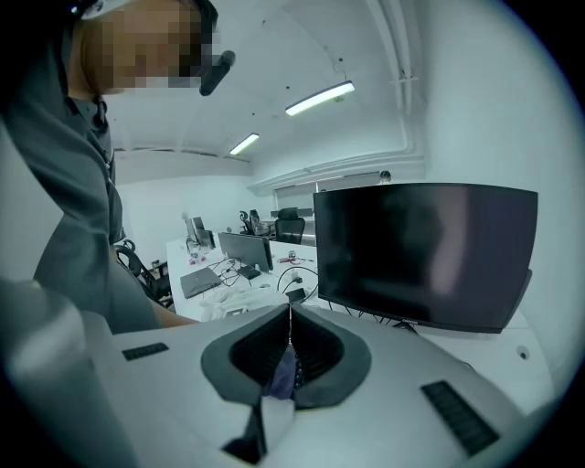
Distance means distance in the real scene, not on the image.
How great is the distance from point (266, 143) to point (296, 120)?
52.61 inches

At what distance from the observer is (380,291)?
32.6 cm

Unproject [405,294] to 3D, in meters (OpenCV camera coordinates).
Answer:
(0.293, 0.154, 0.282)

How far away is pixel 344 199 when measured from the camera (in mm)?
351

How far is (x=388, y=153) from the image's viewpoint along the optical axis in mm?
2082

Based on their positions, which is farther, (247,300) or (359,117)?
(359,117)

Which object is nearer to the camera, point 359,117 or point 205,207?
point 359,117

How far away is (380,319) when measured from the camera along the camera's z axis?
0.41 meters

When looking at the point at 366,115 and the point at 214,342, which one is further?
the point at 366,115

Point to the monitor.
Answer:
(425, 251)

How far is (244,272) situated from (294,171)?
10.887 feet

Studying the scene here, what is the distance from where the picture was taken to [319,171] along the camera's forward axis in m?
3.31

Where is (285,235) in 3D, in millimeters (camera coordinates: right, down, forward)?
(-104, 3, 2169)

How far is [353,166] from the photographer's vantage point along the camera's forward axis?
280.5 cm

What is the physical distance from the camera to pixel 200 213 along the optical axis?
3589mm

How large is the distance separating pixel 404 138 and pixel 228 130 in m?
3.98

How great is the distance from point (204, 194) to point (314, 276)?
427.6cm

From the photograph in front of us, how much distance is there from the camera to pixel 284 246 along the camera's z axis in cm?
142.1
